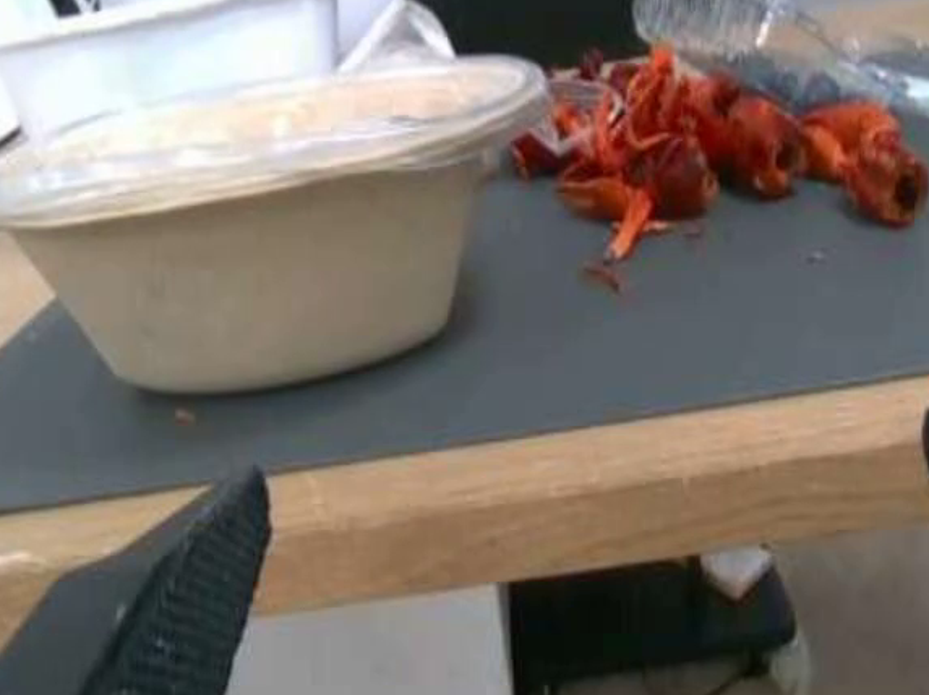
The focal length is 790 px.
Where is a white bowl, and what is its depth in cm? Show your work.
Position in the image: (143, 52)
Opposite edges: (7, 87), (336, 15)
Size in pixels = sqrt((336 - 7)^2 + (87 - 15)^2) = 337 px
True size ≈ 19.0 cm
Depth = focal length * true size / size in pixels = 790 * 19.0 / 337 = 44.5 cm
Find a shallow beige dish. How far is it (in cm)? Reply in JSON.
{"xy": [268, 235], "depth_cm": 23.9}
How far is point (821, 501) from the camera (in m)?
0.214
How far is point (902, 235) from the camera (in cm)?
31.3
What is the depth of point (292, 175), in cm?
22.2
